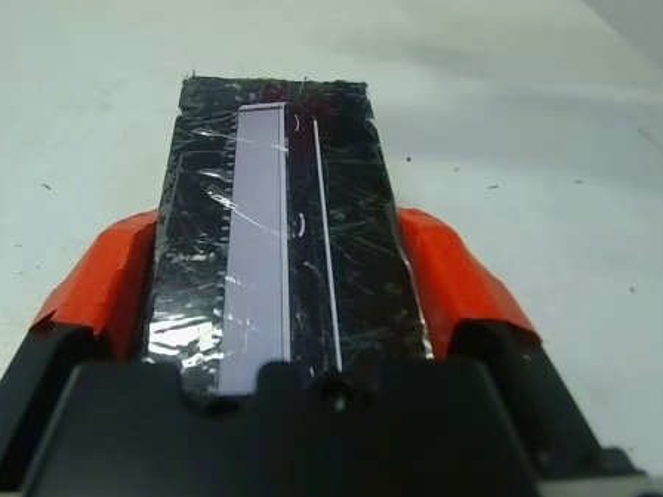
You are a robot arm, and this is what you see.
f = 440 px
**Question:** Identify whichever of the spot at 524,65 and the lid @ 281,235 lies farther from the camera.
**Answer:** Ranking the spot at 524,65 and the lid @ 281,235 by depth, the farther comes out as the spot at 524,65.

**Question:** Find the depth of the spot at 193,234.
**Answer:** The camera is separated from the spot at 193,234 by 10.3 cm.

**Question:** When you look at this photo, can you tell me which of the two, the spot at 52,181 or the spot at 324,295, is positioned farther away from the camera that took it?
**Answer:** Between the spot at 324,295 and the spot at 52,181, the one that lies farther from the camera is the spot at 52,181.

